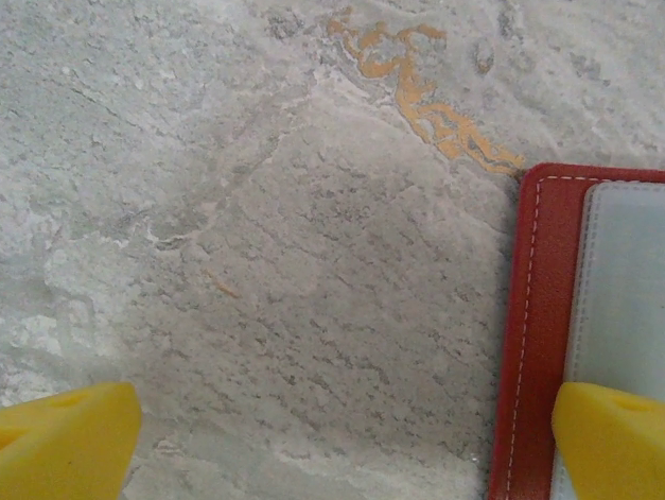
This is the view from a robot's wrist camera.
Q1. Pick the nearer of the surface at (570, 296) and the surface at (650, 410).
(a) the surface at (650, 410) (b) the surface at (570, 296)
A1. (a)

Q2. Roughly how far is the surface at (650, 410) from the surface at (570, 296) in the actual scene?
(a) 8.1 cm (b) 4.8 cm (c) 2.9 cm
A2. (c)

Q3. what depth is the surface at (456, 414) at
(a) 10.4 cm (b) 17.3 cm
A3. (a)

